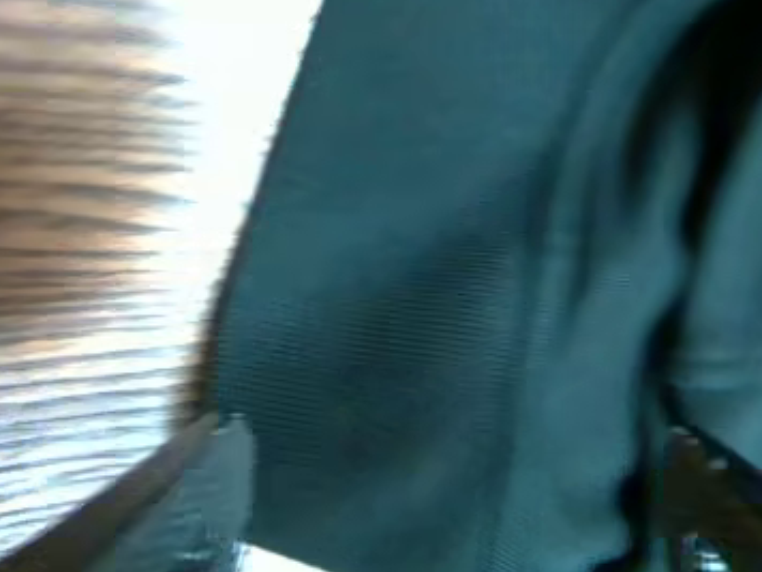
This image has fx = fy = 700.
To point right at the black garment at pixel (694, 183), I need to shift 5cm to the right and 1cm up.
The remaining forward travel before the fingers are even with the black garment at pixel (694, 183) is 6cm.
